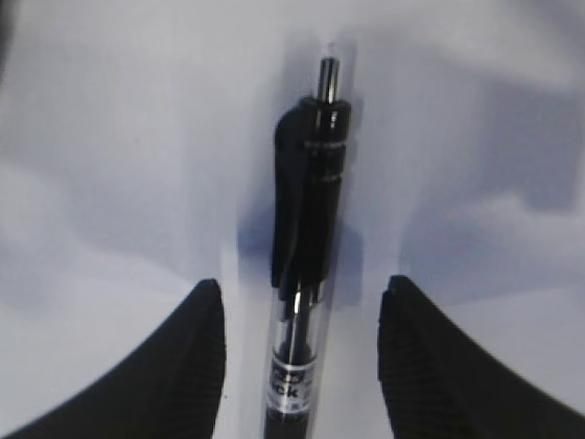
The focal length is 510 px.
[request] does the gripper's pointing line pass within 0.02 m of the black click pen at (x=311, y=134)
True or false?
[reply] false
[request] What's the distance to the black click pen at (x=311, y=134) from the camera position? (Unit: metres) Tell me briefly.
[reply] Roughly 0.107 m.
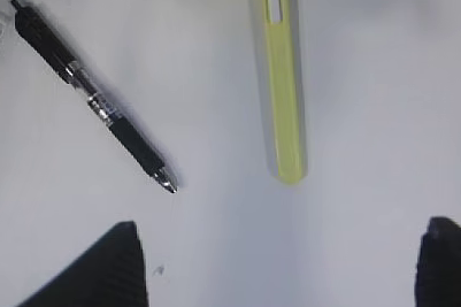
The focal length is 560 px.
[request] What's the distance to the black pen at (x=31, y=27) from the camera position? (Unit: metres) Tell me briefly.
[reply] Roughly 0.332 m.
